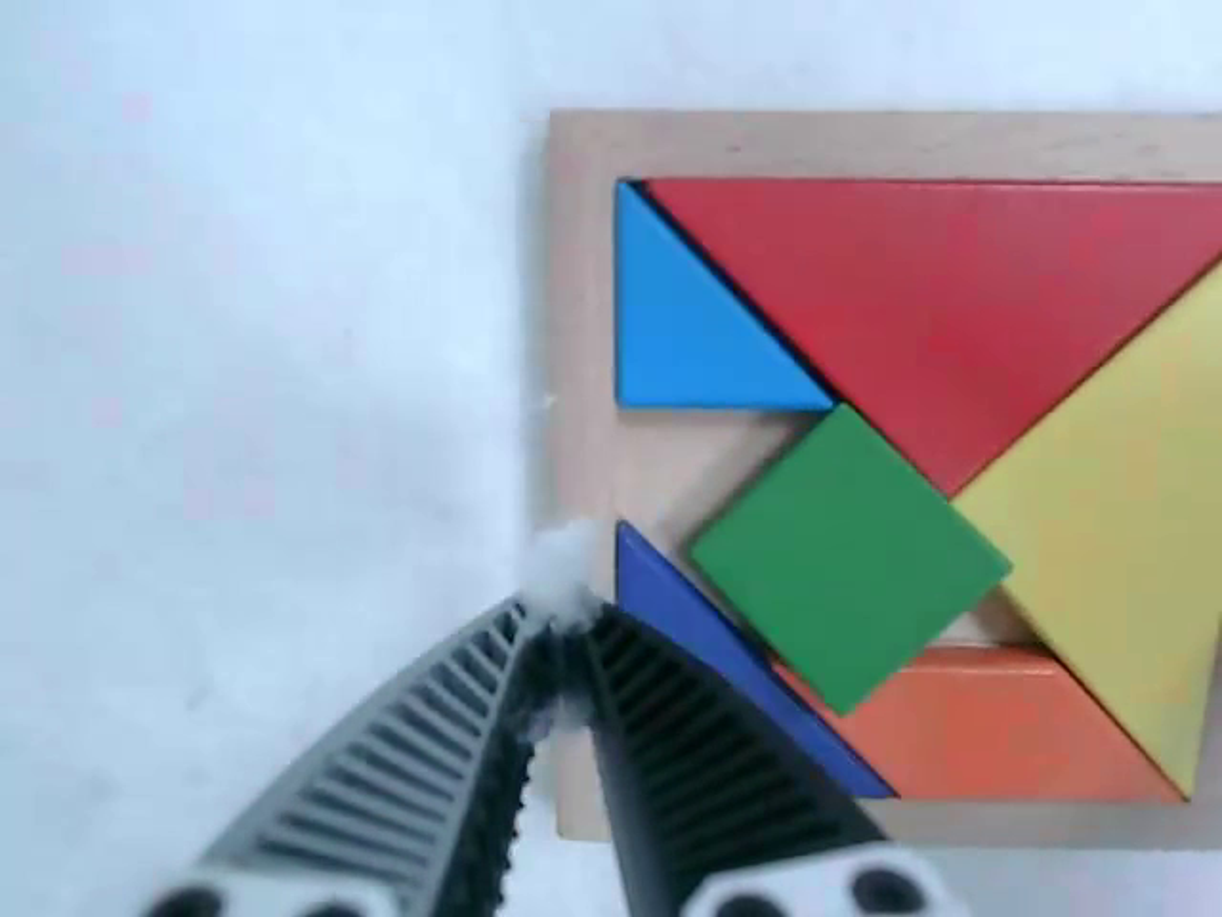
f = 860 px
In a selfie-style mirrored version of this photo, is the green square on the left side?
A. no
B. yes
B
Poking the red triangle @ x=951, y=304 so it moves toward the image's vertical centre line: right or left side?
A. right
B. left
A
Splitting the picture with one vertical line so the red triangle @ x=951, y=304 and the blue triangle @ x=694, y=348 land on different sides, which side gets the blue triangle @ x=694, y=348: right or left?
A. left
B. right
A
